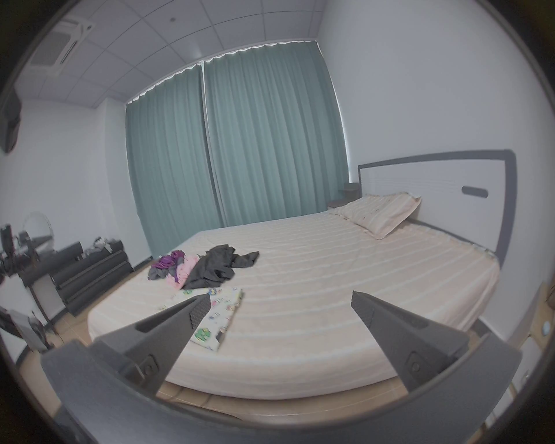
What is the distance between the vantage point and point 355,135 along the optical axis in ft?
4.596

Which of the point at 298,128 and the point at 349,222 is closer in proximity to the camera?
the point at 349,222

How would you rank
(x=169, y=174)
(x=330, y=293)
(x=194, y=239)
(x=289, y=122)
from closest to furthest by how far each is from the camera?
(x=330, y=293), (x=194, y=239), (x=289, y=122), (x=169, y=174)

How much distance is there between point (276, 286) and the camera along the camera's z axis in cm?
55.9

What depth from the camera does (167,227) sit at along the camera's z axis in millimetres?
2041

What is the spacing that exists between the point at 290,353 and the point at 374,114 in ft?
5.406

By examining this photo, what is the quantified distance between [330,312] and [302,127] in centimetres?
193.3

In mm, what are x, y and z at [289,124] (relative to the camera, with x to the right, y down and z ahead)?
(153, -1210, 1656)

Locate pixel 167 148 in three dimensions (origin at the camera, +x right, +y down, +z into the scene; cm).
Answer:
(-157.8, -106.5, 172.5)

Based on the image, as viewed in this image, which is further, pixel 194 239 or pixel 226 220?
pixel 226 220

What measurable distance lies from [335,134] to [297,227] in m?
1.376

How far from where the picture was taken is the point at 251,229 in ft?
4.707

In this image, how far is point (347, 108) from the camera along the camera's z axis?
1377 millimetres

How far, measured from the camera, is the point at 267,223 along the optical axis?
1576mm

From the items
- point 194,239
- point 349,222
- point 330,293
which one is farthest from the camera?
point 194,239

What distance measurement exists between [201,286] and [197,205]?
5.412 feet

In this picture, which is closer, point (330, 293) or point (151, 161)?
point (330, 293)

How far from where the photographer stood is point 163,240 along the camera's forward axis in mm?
2094

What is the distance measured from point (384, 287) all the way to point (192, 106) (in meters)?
2.647

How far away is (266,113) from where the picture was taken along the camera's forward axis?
5.312ft

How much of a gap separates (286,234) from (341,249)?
45.8 centimetres

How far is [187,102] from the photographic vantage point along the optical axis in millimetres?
1550

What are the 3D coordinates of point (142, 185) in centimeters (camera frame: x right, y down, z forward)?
(-216.6, -58.8, 185.8)
